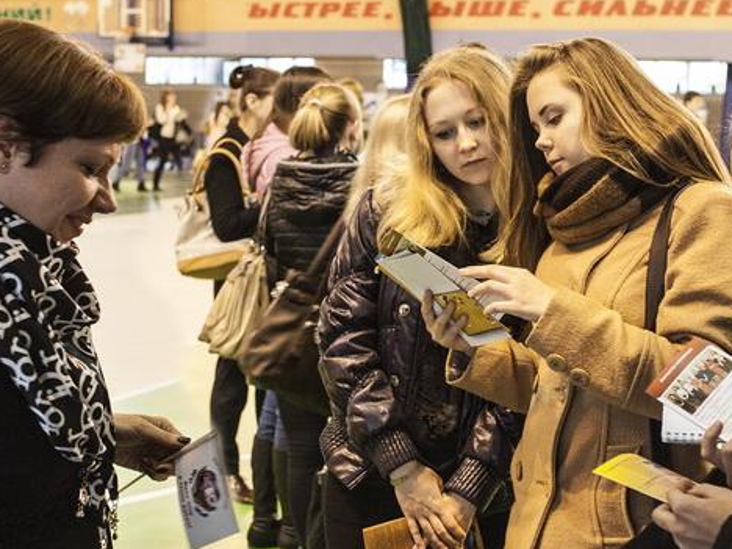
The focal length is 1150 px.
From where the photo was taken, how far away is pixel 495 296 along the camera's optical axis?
6.49 feet

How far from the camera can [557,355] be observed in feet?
6.31

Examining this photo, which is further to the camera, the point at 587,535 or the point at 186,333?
the point at 186,333

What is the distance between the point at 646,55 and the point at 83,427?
11444mm

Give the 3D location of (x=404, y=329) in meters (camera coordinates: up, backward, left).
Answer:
(-0.12, -2.56, -0.09)

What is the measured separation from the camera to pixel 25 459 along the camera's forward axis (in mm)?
1416

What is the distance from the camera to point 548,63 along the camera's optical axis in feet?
7.30

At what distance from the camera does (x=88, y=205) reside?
1545 mm

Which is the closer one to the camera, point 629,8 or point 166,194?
point 629,8

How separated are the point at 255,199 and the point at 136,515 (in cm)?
270

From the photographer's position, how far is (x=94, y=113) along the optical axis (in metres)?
1.48

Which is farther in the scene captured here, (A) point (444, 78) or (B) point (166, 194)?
(B) point (166, 194)

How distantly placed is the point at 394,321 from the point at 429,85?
55 cm

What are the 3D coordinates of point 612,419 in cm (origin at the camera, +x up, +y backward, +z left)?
(-25, -200, -43)

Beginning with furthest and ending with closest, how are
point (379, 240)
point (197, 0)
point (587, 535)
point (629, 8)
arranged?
point (197, 0) → point (629, 8) → point (379, 240) → point (587, 535)

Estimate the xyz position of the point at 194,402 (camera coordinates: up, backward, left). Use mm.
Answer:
(-741, -6685, 987)

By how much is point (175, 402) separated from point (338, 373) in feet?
13.9

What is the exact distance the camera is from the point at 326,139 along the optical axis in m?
4.14

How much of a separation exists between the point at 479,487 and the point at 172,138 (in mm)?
20785

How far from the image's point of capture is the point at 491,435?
2493mm

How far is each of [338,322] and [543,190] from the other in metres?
0.67

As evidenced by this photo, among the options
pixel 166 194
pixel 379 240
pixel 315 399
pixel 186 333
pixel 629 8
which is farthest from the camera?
pixel 166 194

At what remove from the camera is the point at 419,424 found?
2545 millimetres
